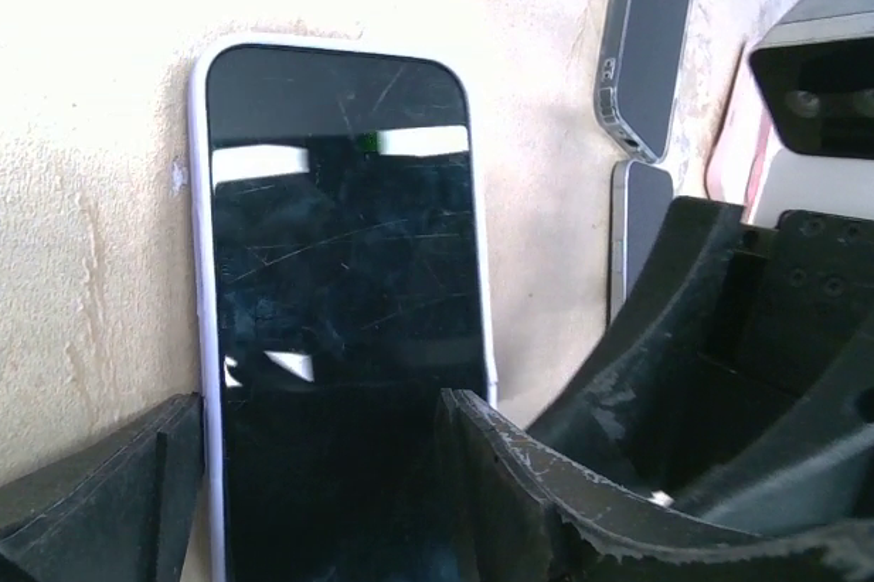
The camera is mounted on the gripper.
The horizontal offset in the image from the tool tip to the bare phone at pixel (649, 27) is 15.9 cm right.
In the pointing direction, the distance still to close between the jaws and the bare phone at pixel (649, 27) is 23.4 cm.
